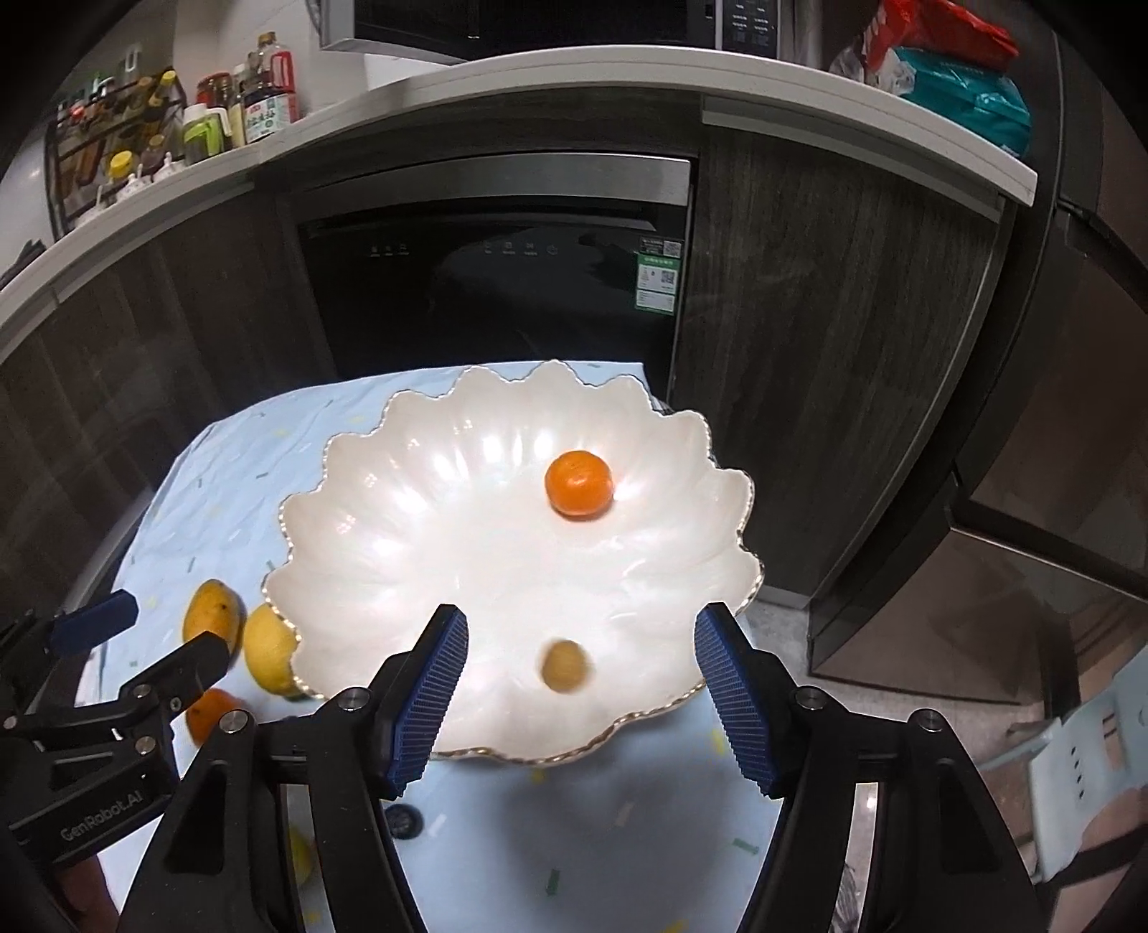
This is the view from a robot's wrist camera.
Judging by the image, how wide do you think the small yellowish-brown fruit is in metres? Just the number. -> 0.027
Camera-to-scalloped white bowl range in metres? Just the number. -> 0.292
What depth does the camera see the small orange mandarin at in metres? Just the number. -> 0.289
